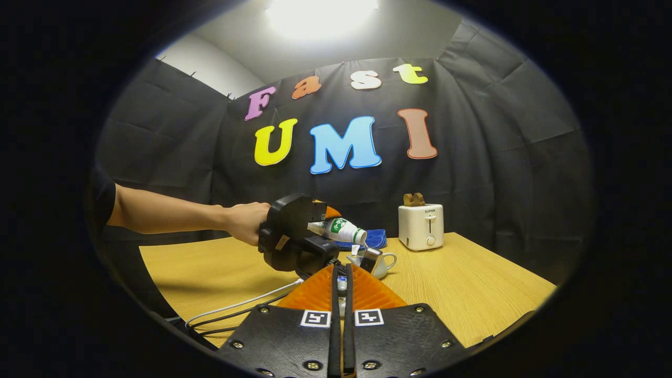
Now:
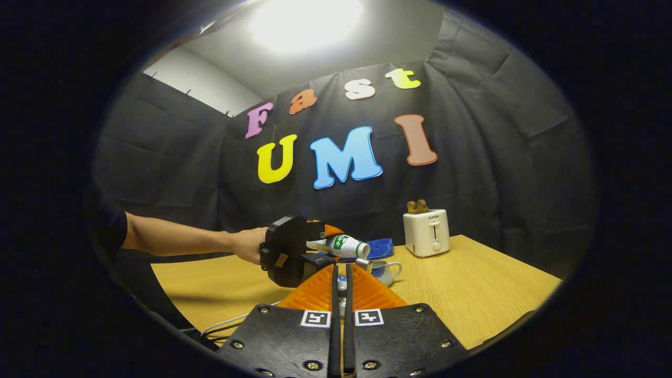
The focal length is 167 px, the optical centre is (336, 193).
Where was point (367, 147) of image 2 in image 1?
[368, 137]
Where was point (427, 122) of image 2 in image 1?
[430, 117]
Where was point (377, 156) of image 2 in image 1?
[377, 146]
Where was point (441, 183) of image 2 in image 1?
[439, 179]
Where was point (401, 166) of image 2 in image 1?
[401, 158]
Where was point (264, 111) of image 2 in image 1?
[266, 95]
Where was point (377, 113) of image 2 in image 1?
[381, 104]
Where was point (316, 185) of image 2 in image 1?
[312, 170]
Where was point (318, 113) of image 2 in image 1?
[322, 100]
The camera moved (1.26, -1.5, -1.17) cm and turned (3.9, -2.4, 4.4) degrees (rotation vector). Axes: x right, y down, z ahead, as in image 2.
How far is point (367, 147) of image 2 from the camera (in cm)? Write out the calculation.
Match in image 1: (368, 137)
Lens distortion: too large to triangulate
Estimated depth: about 79.9 cm
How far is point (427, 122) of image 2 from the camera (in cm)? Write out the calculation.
Match in image 1: (430, 117)
Lens distortion: too large to triangulate
Estimated depth: about 72.9 cm
